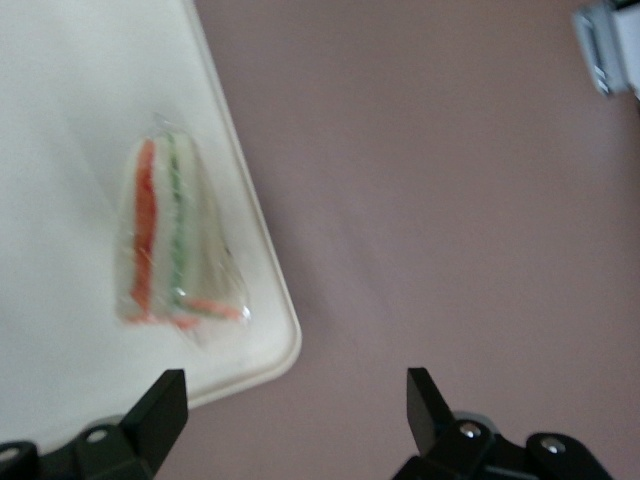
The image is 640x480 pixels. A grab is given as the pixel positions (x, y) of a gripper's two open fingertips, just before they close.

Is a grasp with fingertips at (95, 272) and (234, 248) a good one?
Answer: Yes

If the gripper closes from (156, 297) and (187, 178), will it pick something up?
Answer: No

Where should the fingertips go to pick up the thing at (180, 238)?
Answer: [[105, 246], [227, 234]]

